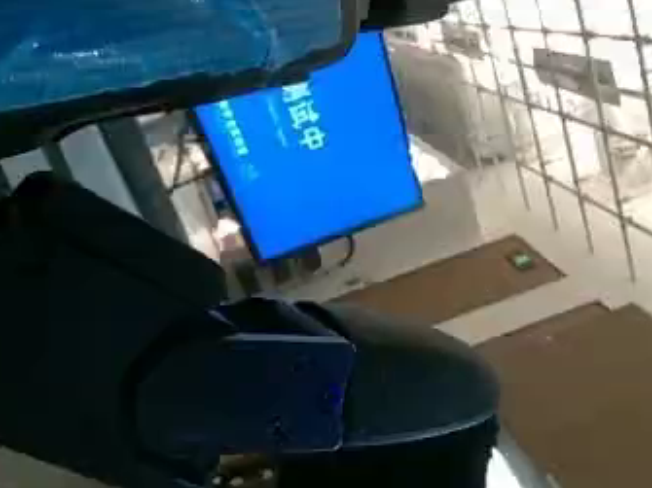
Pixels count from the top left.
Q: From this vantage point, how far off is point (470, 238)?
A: It's about 15 feet away.
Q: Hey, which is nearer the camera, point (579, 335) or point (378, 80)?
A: Point (378, 80), by the look of it.
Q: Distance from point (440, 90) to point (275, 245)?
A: Best guess: 13 feet.
